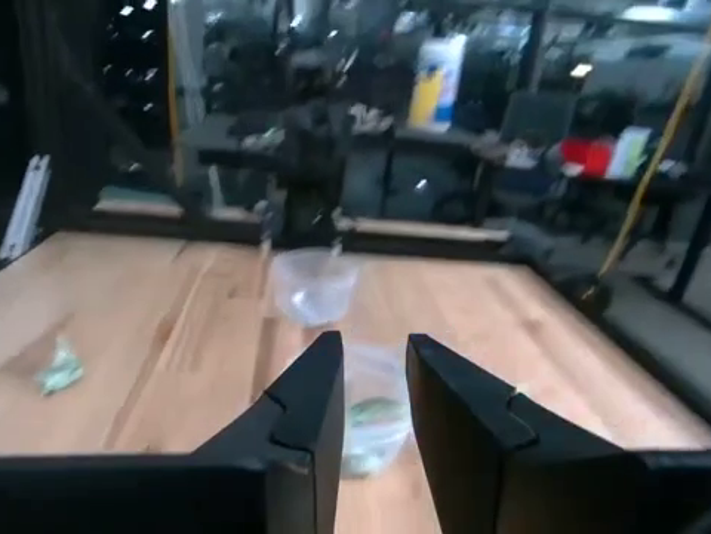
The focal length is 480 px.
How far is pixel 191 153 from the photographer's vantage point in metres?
1.269

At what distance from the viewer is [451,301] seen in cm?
64.3

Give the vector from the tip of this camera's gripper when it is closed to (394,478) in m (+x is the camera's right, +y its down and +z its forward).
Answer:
(0.022, 0.132, 0.234)

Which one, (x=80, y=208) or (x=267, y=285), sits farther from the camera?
(x=80, y=208)

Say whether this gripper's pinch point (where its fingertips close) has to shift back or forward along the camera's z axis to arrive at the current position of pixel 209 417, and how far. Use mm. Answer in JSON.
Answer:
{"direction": "forward", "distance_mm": 266}

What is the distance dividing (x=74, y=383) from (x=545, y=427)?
0.425m

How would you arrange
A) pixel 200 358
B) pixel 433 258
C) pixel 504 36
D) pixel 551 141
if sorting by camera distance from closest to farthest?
1. pixel 200 358
2. pixel 433 258
3. pixel 551 141
4. pixel 504 36

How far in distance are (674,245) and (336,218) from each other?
11.613 ft

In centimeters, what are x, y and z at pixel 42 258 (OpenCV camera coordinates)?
(-41.3, -1.1, 61.0)

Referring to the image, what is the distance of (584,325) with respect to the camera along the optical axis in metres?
0.623

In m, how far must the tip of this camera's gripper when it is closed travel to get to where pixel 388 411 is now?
0.271

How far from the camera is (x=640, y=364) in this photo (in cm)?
54.5

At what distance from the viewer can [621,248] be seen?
349.7cm

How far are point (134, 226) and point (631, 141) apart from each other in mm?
2444

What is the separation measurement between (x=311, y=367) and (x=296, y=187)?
2.144 ft

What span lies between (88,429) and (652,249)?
13.100 ft

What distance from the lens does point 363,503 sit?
1.047ft

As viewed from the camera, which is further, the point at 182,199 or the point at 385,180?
the point at 385,180

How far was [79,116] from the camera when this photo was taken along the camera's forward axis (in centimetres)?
69.5

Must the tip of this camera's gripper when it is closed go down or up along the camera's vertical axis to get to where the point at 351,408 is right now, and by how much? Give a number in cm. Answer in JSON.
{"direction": "down", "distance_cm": 9.2}

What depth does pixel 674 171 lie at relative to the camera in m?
2.586

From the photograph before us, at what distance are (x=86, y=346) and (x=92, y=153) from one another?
43.2 centimetres

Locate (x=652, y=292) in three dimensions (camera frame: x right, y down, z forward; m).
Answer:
(1.810, 0.159, 3.015)

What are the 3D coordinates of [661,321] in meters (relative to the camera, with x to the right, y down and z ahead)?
(1.635, 0.290, 2.643)

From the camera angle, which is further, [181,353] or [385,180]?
[385,180]

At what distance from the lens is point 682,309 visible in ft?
9.270

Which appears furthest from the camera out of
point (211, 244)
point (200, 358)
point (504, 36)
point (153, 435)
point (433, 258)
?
point (504, 36)
